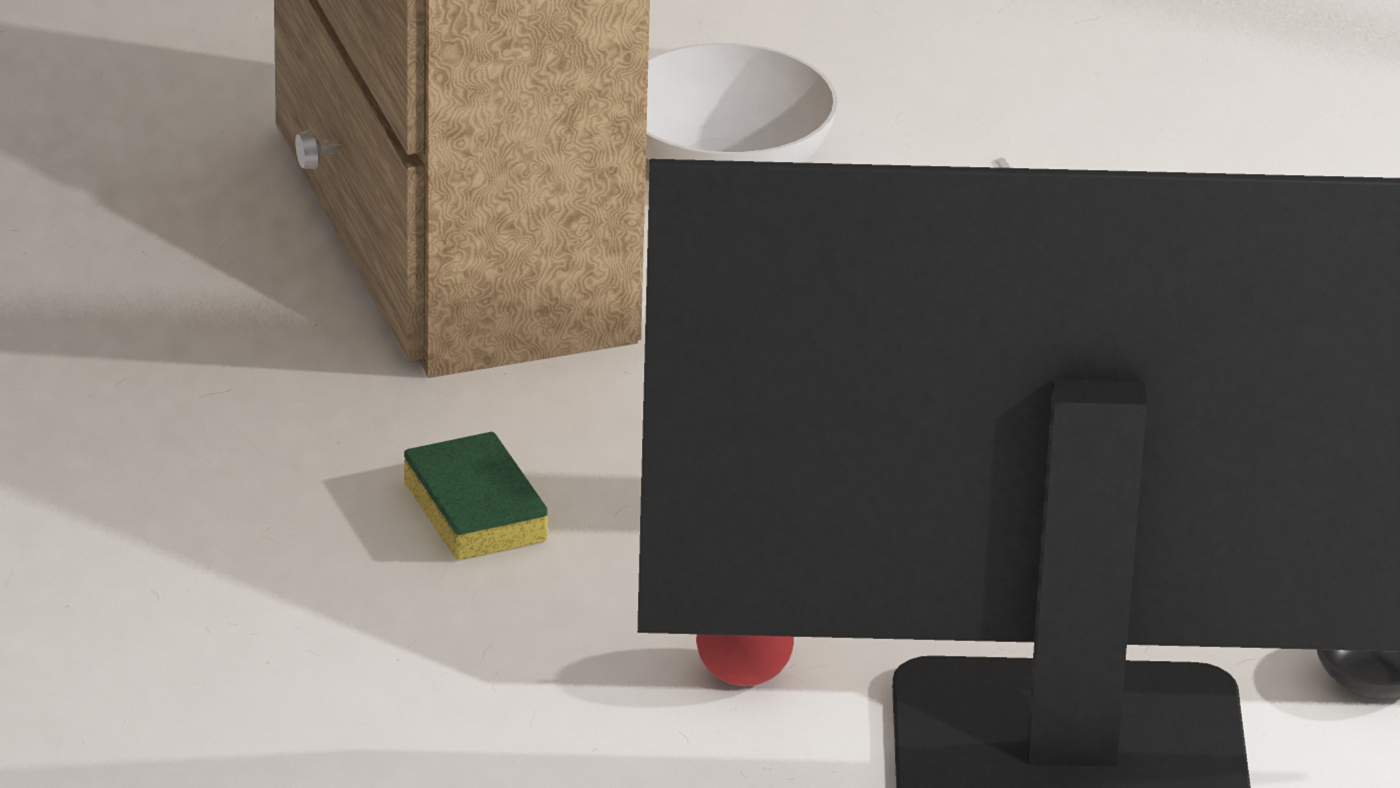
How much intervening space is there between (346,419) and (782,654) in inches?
16.60

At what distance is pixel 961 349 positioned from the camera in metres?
3.495

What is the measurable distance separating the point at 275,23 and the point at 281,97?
0.056 meters

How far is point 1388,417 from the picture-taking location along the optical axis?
352.1 cm

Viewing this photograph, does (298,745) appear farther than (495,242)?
No

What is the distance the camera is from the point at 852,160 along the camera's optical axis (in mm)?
4256

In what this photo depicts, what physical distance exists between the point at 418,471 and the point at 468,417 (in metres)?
0.113

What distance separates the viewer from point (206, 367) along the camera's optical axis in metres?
4.002

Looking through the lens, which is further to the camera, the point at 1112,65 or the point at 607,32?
the point at 1112,65

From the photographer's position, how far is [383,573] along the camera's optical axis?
3.803 metres

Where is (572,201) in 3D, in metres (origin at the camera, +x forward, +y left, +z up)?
(3.960, 0.086, 0.131)

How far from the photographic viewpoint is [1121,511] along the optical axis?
11.572 feet

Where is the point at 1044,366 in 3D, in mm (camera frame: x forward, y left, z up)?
(3502, -207, 16)

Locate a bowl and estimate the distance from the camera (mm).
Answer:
[736, 104], 4285 mm

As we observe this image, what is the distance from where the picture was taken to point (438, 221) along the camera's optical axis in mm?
3932

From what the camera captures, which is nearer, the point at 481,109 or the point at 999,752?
the point at 999,752

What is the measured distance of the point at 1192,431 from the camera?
352.7 centimetres

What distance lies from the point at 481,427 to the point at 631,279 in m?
0.156
